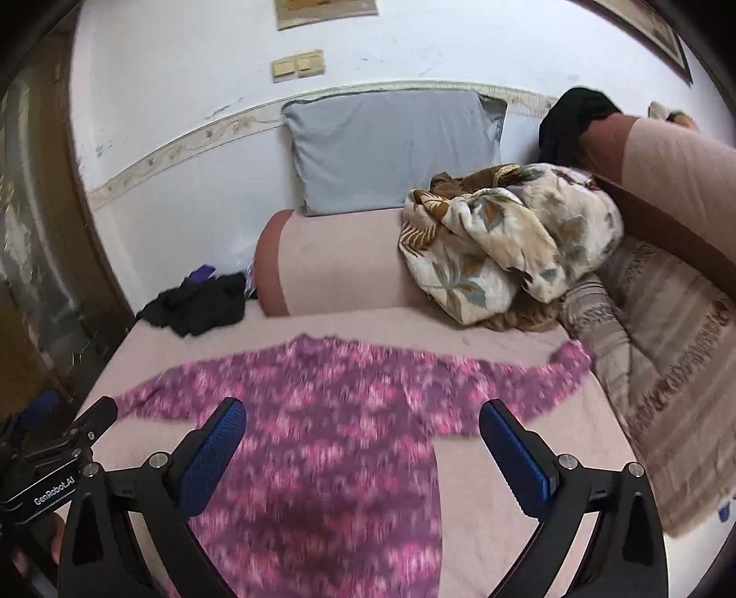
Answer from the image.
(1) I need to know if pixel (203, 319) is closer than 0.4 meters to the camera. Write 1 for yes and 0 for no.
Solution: 0
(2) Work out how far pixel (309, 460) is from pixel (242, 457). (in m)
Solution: ~0.115 meters.
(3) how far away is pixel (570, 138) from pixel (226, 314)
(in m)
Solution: ~1.056 meters.
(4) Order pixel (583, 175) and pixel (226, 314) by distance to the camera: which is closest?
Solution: Pixel (583, 175).
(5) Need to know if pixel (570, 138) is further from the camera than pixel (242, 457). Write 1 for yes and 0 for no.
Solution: 1
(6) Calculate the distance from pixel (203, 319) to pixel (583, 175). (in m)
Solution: ~1.023 meters.
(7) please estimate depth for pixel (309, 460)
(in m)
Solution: ~0.380 meters.
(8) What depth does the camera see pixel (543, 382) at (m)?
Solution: ~0.411 meters.
